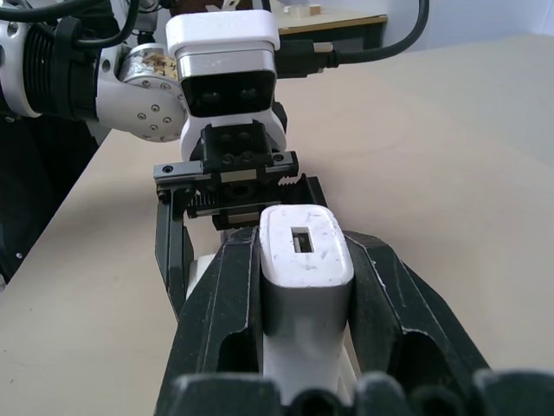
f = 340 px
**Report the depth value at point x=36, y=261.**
23.3 centimetres.

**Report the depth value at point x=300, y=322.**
8.1 centimetres.

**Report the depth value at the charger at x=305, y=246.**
9.0 centimetres.

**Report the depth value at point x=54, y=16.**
15.5 centimetres.

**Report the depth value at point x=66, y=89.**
21.5 centimetres.

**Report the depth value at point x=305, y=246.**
9.0 centimetres.

